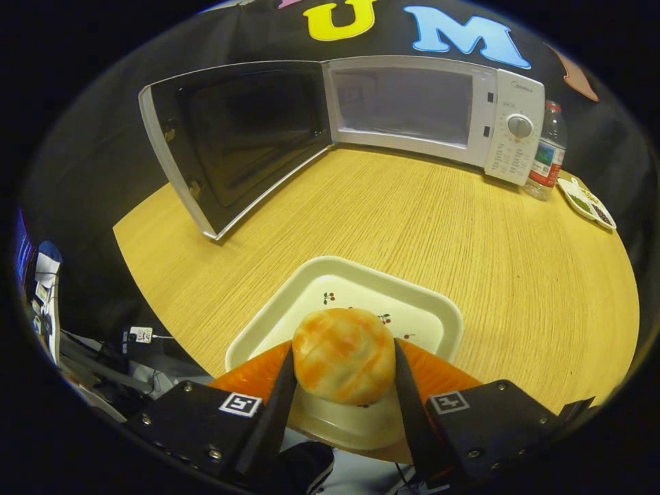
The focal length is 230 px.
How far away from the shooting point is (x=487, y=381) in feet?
0.35

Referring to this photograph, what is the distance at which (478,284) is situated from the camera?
0.577 ft

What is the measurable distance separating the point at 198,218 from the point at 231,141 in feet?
0.37

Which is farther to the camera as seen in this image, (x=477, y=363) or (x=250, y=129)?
(x=250, y=129)

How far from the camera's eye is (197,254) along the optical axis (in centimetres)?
27.0

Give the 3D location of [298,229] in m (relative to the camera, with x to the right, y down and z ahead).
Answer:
(-0.039, -0.025, 0.273)

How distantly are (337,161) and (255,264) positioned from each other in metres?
0.31

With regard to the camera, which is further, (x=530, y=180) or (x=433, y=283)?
(x=530, y=180)

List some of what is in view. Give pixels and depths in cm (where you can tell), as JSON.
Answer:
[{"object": "white microwave", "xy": [409, 109], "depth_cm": 32.0}, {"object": "round orange-streaked bun", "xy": [343, 353]}, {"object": "microwave door", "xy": [231, 144], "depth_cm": 22.6}, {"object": "small dish", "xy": [588, 203]}, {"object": "round wooden worktop", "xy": [450, 233], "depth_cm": 23.3}, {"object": "cream square tray", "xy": [423, 302], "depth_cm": 16.8}]

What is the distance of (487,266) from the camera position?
0.19m

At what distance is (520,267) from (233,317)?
300mm

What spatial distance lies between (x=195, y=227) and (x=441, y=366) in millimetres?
387

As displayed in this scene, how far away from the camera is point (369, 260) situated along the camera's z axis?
0.22 meters

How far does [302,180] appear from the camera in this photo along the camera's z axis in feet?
1.25

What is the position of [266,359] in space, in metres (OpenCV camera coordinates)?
(-0.039, 0.075, 0.113)

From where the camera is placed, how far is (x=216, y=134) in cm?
20.0

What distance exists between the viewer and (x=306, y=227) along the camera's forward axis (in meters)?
0.27

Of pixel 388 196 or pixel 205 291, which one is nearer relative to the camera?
pixel 205 291
